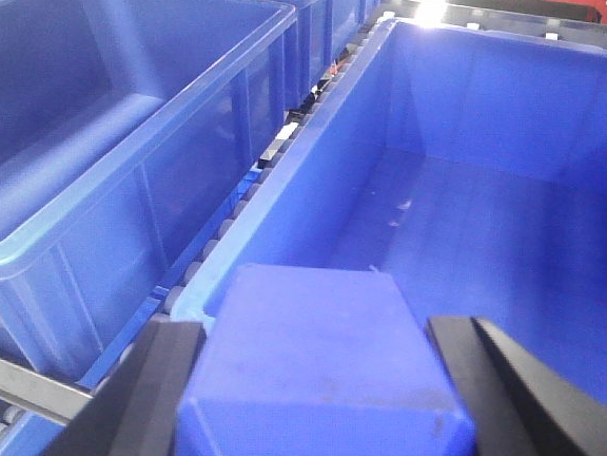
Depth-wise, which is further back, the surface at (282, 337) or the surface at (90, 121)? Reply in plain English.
I think the surface at (90, 121).
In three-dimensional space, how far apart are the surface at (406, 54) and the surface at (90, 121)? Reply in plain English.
They're about 46.1 cm apart.
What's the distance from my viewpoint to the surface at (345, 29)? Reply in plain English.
The surface at (345, 29) sits about 85.0 cm away.
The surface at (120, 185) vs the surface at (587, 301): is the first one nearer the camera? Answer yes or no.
yes
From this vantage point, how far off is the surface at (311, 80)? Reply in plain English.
About 75.7 cm from the camera.
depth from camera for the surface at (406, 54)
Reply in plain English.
Its depth is about 60.5 cm.
